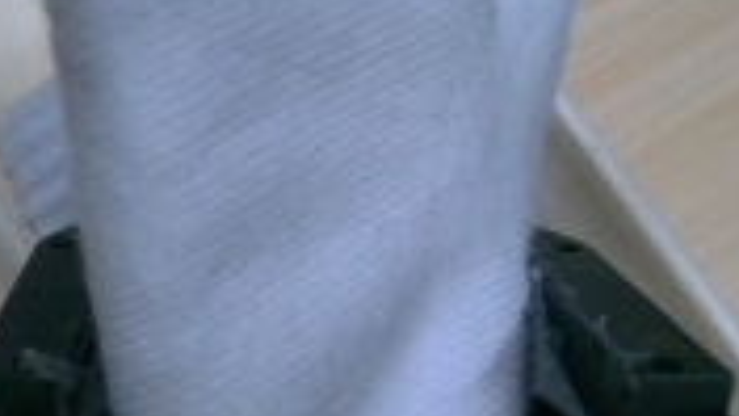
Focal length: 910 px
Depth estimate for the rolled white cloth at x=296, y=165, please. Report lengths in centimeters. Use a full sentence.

The camera is separated from the rolled white cloth at x=296, y=165 by 6.9 centimeters.

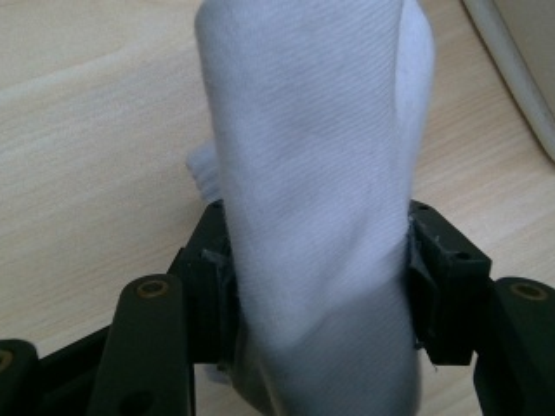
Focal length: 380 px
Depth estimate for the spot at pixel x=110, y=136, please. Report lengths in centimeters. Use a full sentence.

The camera is separated from the spot at pixel x=110, y=136 by 13.3 centimeters.

